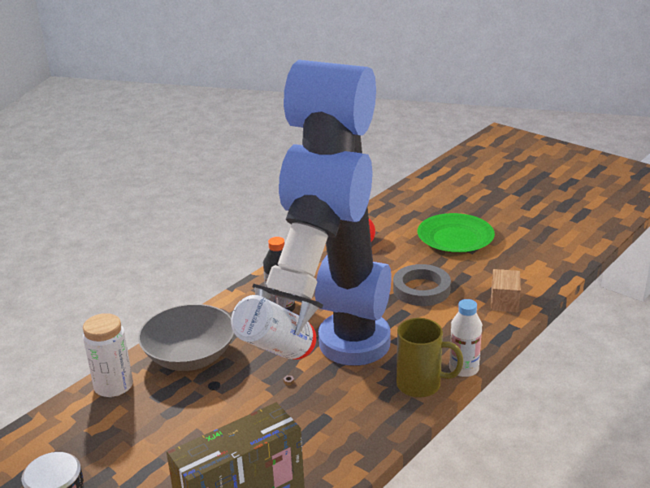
By real-world size, the winner out of the block located at (505, 290) and the jar located at (107, 355) is the jar.
From the roll of tape located at (422, 295) to the bowl located at (186, 336) it is 0.4 metres.
The roll of tape located at (422, 295) sits 1.7 metres from the camera.
The Euclidean distance from the jar located at (107, 355) to the block located at (505, 290) measures 0.7 metres.
